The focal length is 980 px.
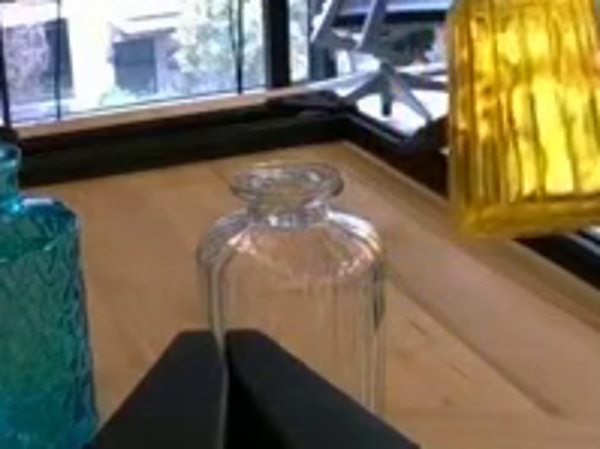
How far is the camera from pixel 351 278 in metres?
0.307

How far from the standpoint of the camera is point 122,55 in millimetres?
3307

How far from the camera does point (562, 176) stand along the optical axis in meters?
0.308

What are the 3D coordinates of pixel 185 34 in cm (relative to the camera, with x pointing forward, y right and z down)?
(334.1, -39.9, -65.0)

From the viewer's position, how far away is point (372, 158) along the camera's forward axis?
2.604 feet

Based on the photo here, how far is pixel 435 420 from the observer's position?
368 mm

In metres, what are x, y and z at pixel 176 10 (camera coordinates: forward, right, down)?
(3.304, -0.426, -0.726)

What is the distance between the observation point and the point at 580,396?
0.469 metres

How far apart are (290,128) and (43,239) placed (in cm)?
52.7

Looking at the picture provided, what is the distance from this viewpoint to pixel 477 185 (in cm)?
32.6

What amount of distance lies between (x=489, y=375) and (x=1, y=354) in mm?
252

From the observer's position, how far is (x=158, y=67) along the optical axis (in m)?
3.353

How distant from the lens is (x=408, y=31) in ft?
11.829

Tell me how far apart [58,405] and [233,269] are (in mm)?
82

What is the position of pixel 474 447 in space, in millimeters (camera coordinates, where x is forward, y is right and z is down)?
(352, 58, 76)
